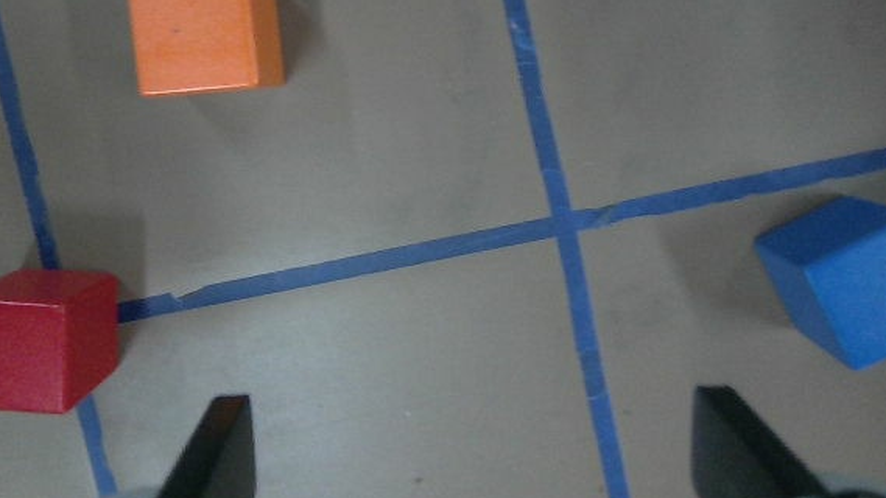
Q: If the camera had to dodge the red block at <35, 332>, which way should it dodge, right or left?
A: Right
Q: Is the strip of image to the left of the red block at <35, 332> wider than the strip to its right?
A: No
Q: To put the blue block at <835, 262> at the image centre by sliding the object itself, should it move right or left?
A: Left
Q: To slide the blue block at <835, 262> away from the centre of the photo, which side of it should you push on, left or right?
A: Left
